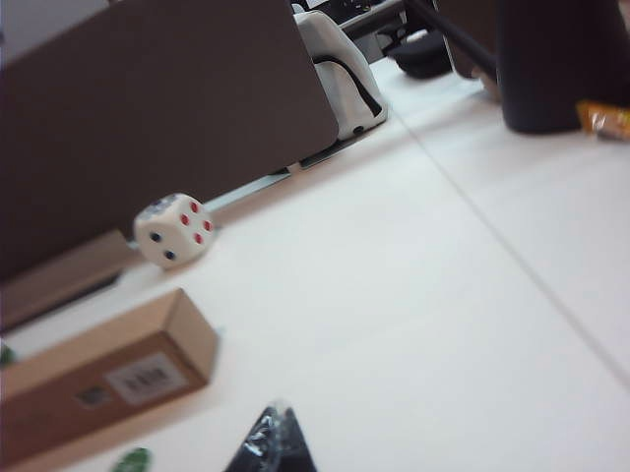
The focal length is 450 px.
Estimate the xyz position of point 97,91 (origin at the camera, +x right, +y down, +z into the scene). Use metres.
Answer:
(-0.342, -0.220, 0.692)

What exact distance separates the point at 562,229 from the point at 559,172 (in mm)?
97

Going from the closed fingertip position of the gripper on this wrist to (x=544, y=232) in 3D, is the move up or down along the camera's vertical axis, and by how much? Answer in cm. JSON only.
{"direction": "up", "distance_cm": 3.9}

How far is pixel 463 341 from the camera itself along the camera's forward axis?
30.4 cm

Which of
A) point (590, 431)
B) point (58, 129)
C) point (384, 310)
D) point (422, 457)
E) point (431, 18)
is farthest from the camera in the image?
point (58, 129)

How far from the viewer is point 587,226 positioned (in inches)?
13.63

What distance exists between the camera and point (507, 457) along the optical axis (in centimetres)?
22.8

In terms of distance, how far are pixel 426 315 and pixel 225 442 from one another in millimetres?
174

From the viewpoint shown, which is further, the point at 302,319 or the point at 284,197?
the point at 284,197

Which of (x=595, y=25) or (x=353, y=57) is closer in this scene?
(x=595, y=25)

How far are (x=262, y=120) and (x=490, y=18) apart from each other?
37.0cm

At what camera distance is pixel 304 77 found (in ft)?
2.28

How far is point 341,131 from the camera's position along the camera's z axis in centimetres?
78.9

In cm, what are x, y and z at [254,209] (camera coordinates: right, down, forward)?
(-10.6, -4.0, 71.8)

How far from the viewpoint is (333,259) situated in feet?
1.56

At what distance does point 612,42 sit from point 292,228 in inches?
15.81

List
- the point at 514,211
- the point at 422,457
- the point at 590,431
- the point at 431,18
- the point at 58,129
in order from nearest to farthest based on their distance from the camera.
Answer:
the point at 590,431 < the point at 422,457 < the point at 514,211 < the point at 431,18 < the point at 58,129

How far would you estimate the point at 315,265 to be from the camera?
48.0cm

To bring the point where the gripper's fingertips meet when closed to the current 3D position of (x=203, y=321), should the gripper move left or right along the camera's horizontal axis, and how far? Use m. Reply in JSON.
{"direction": "left", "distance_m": 0.103}

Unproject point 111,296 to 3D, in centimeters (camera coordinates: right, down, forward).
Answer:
(-31.4, 9.3, 67.5)

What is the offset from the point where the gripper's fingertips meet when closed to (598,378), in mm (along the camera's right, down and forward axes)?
(158, 40, 145)

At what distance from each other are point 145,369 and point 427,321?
0.24 meters

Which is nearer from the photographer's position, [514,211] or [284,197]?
[514,211]

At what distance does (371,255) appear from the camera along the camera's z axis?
44.7 centimetres

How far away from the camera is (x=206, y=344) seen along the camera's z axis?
412 mm

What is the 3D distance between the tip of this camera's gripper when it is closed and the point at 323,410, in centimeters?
22.8

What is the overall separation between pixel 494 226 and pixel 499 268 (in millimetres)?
62
